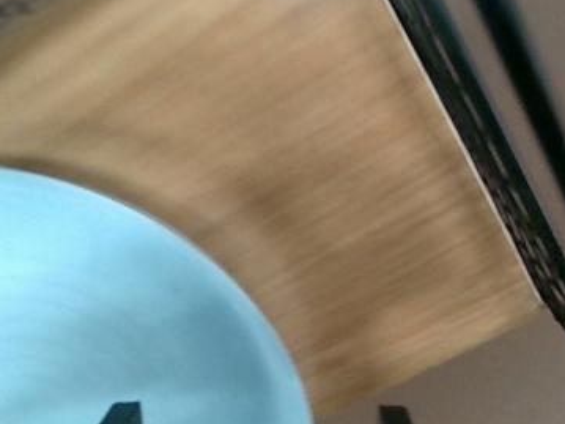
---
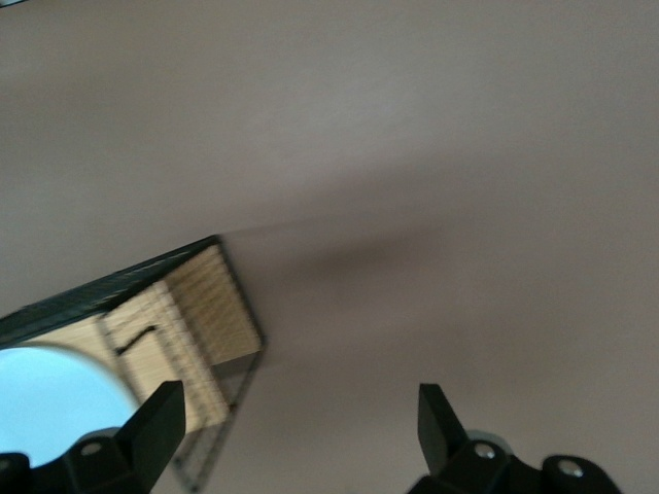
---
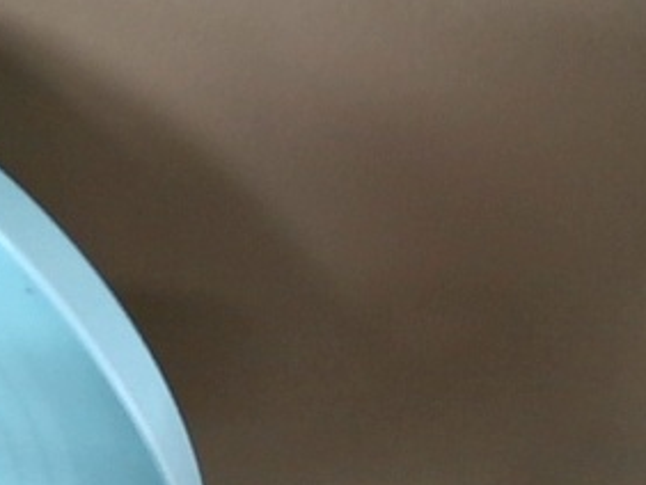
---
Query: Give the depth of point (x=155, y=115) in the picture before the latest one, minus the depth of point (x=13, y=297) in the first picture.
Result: 10.8 in
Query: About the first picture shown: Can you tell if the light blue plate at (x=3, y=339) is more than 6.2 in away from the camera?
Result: Yes
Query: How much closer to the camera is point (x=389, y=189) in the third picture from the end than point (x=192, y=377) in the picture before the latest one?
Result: 7.6 in
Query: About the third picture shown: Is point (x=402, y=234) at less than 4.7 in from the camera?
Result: No
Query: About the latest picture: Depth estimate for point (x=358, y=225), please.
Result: 6.2 in
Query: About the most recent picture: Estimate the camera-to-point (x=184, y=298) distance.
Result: 6.9 in
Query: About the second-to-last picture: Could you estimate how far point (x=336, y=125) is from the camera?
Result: 18.0 in
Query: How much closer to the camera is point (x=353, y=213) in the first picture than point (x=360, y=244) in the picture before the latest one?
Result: 12.3 in
